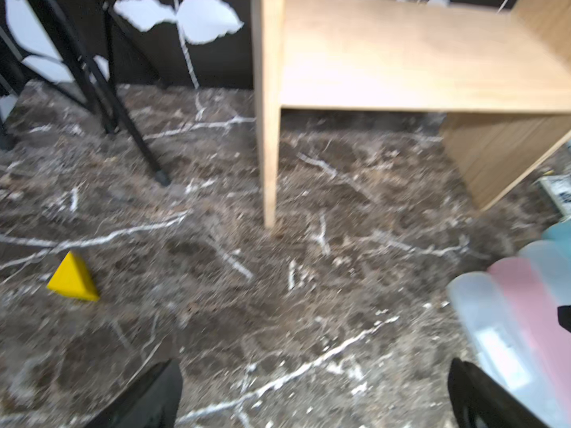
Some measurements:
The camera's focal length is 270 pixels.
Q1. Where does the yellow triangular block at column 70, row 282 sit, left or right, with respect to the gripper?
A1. Left

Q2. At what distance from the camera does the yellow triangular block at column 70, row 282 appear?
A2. 29.4 centimetres

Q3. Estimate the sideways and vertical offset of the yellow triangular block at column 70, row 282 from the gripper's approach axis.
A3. Left: 27.1 centimetres / down: 10.1 centimetres

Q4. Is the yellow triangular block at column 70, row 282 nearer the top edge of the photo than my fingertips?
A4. Yes

